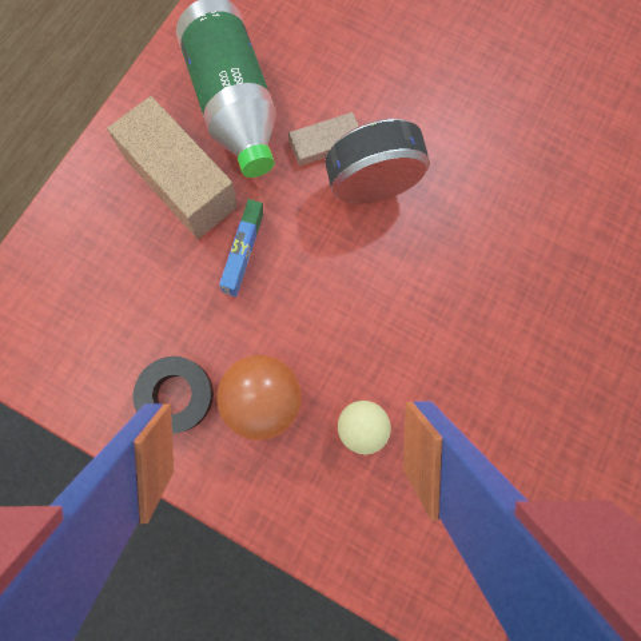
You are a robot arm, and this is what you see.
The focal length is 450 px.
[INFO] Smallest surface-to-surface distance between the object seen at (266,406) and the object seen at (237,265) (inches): 2.3
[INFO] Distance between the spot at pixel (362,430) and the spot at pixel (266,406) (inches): 3.1
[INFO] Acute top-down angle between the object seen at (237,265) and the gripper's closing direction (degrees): 73
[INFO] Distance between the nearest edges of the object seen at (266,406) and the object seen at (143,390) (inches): 0.4
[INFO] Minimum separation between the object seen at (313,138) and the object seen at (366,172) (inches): 0.8
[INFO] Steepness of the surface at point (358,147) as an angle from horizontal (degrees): 33
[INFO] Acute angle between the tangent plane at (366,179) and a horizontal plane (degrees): 90
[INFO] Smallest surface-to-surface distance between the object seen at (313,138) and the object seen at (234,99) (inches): 0.6
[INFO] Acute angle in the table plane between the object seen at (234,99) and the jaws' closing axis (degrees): 72
